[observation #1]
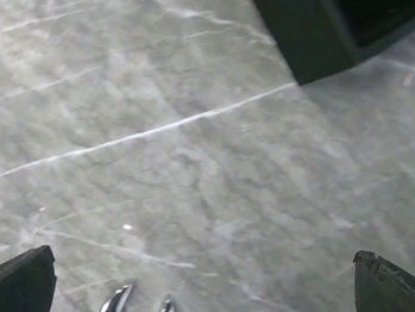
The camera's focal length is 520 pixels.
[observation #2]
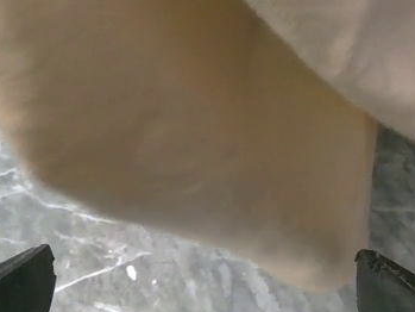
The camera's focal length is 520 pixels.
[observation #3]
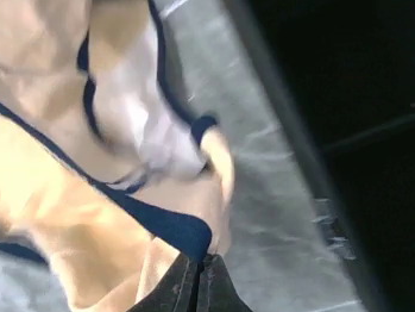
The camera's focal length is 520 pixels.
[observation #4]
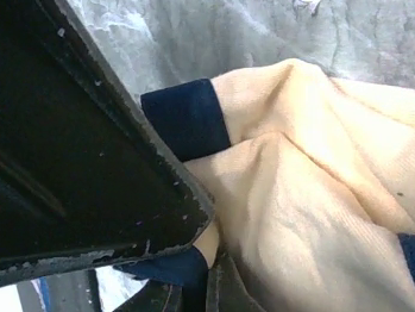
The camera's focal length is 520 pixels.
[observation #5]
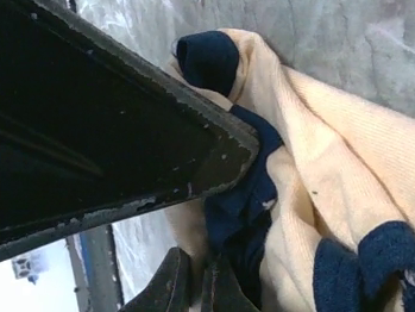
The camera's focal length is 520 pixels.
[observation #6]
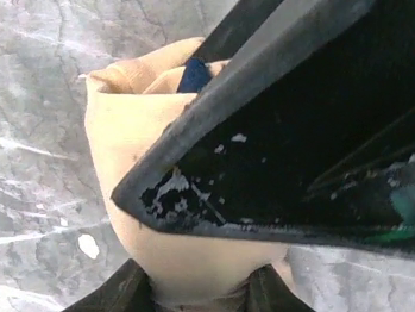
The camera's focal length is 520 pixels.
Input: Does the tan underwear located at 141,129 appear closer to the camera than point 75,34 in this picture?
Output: yes
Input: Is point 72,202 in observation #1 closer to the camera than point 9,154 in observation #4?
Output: no
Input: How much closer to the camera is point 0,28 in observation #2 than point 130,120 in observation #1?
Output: 231 millimetres
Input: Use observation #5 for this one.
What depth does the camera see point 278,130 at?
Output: about 116 millimetres
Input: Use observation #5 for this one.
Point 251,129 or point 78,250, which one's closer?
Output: point 251,129
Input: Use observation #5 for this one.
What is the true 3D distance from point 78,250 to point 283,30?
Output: about 287 millimetres
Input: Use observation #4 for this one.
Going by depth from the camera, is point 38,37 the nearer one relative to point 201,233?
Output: yes
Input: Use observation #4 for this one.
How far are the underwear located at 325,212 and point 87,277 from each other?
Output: about 175 millimetres
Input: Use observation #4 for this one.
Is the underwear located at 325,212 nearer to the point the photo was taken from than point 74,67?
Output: no
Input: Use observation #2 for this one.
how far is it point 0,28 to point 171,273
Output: about 215 millimetres
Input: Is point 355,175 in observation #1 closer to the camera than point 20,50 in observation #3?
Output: no
